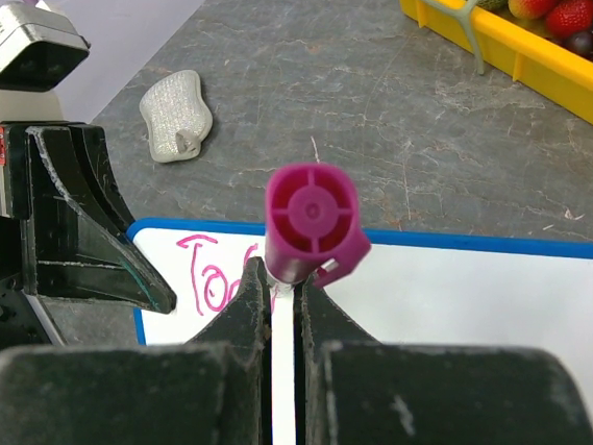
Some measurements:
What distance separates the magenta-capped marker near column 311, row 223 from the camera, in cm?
5.9 cm

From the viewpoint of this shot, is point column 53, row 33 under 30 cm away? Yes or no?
yes

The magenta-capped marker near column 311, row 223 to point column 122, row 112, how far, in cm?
60.3 cm

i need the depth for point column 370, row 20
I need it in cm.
47.9 cm

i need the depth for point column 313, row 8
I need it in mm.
528 mm

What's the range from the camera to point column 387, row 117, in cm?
40.8 cm

